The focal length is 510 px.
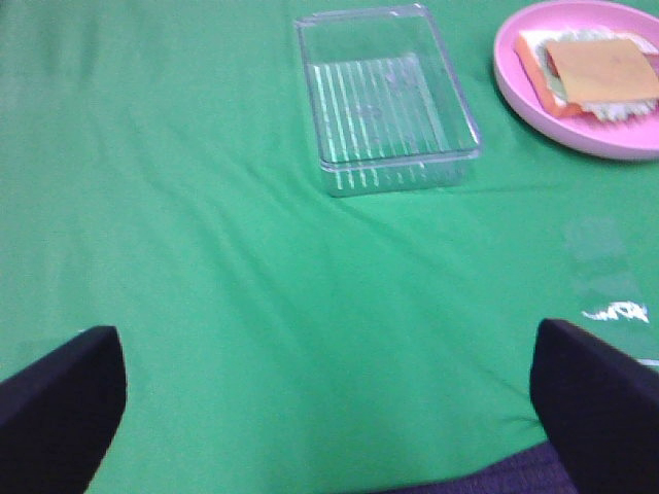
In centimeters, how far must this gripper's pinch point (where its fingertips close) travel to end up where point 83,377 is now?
5.2

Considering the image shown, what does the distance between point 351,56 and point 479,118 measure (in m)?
0.150

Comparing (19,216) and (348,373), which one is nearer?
(348,373)

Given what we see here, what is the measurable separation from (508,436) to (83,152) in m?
0.416

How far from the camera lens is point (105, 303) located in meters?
0.384

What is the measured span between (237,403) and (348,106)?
0.294 m

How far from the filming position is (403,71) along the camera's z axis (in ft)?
1.728

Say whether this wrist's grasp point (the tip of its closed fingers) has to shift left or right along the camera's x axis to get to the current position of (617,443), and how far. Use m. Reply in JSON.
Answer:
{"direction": "right", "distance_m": 0.052}

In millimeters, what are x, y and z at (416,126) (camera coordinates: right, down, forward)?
(85, -94, 484)

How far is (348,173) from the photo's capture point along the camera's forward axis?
1.363 ft

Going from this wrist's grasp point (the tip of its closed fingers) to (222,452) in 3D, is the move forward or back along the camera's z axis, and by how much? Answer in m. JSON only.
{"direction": "forward", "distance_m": 0.207}

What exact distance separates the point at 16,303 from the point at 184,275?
0.403ft

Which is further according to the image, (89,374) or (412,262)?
(412,262)

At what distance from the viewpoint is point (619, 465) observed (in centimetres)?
9.1

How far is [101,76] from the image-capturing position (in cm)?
52.0

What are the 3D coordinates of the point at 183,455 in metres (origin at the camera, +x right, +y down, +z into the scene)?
(-0.091, 0.147, 0.326)

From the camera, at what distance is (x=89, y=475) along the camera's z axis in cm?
10.5

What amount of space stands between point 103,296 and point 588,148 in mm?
418

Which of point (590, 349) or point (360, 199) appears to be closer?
point (590, 349)

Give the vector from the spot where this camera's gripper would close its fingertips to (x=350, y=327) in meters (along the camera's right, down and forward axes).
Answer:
(0.017, 0.045, 0.253)

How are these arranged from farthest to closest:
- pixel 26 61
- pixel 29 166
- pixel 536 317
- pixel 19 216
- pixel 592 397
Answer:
pixel 26 61
pixel 29 166
pixel 19 216
pixel 536 317
pixel 592 397

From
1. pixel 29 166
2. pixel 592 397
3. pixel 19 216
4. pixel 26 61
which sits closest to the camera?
pixel 592 397

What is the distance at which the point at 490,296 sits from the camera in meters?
0.389

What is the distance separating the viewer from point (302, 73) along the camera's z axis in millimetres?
525

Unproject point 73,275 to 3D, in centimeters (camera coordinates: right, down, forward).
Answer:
(-19.6, 4.0, 39.6)

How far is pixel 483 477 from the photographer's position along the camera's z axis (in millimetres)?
323

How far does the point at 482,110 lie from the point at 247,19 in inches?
10.96
